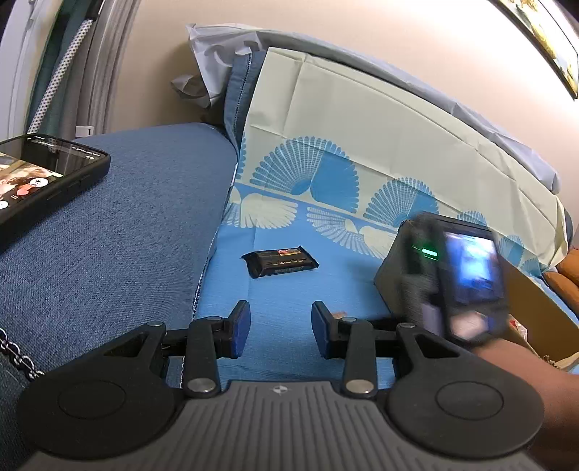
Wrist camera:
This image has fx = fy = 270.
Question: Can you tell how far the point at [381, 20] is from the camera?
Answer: About 62.4 centimeters.

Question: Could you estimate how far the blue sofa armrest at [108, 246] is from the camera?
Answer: About 10.4 centimeters.

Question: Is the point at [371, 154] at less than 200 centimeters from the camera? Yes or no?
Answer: Yes.

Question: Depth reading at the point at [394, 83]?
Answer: About 62.4 centimeters.

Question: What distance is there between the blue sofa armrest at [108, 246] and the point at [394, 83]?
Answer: About 79.9 centimeters.

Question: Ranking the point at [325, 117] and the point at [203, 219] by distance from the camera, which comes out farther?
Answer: The point at [325, 117].

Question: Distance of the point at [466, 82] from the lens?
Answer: About 70.7 centimeters.

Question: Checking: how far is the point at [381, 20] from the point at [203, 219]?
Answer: About 90.8 centimeters.

